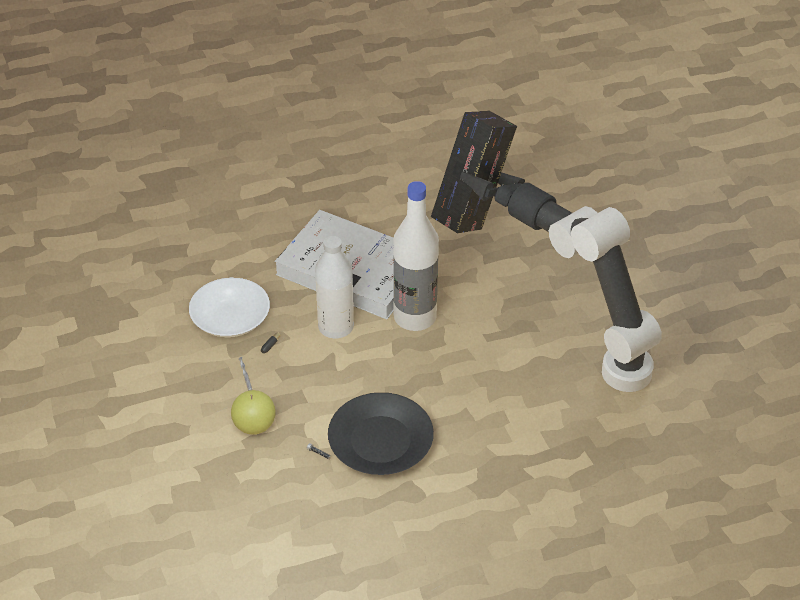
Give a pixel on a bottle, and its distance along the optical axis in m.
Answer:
[415,265], 2.496 m

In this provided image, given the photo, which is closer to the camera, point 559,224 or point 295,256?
point 559,224

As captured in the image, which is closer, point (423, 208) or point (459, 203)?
point (423, 208)

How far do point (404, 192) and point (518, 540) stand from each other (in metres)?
0.826

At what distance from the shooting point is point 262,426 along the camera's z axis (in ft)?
7.915

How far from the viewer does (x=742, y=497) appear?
7.744 feet

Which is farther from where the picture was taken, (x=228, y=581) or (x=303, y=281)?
(x=303, y=281)

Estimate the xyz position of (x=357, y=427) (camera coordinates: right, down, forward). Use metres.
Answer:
(-0.070, 0.210, 2.453)

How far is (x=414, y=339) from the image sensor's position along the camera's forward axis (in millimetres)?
2596

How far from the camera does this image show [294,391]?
2512 millimetres

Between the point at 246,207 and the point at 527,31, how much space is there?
0.805 m

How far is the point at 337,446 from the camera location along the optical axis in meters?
2.409

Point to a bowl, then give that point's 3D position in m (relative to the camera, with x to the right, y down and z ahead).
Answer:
(229, 307), at (-0.303, 0.013, 2.644)

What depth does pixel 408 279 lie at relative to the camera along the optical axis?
2523 mm

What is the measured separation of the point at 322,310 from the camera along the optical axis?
100.72 inches

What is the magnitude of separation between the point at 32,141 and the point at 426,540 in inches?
48.48

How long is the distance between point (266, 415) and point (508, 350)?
44.9cm

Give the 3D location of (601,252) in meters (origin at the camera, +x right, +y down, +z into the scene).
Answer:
(0.323, -0.076, 2.384)

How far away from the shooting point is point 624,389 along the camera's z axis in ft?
8.218
